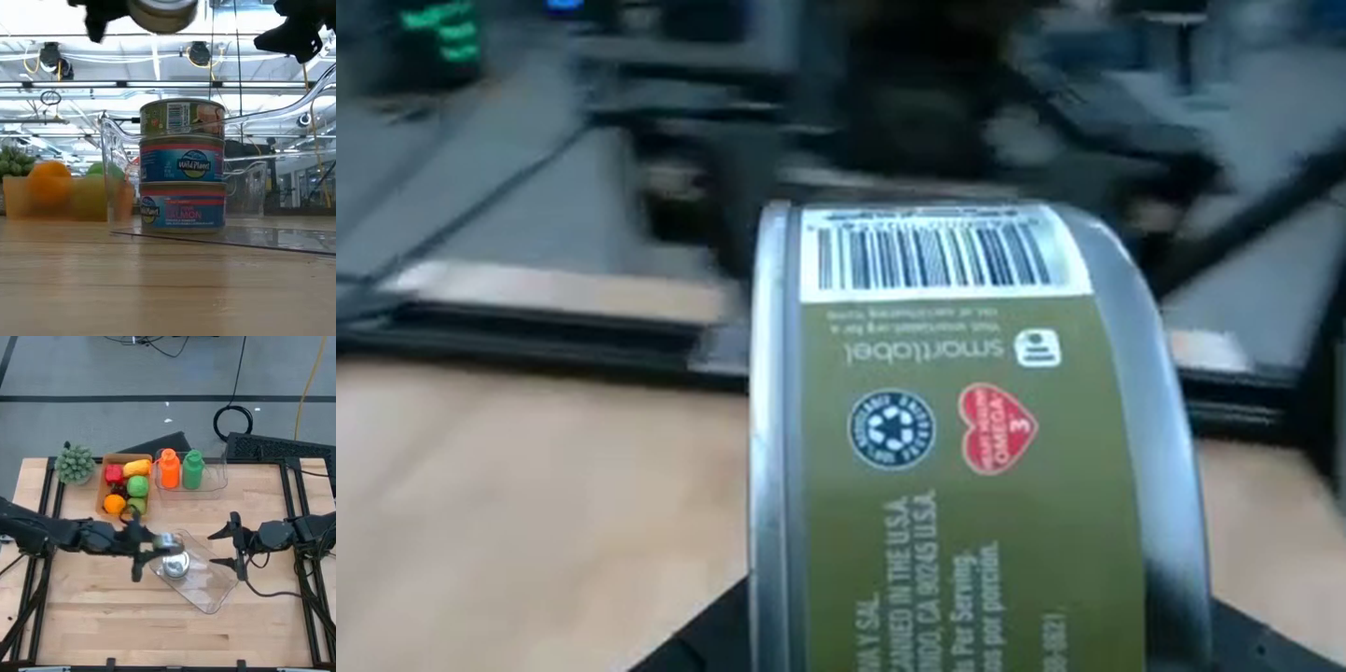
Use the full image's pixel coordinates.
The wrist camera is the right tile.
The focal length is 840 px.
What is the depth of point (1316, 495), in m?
0.56
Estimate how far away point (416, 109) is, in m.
3.85
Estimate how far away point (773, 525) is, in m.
0.07
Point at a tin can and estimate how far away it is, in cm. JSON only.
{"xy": [970, 521], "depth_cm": 7.0}
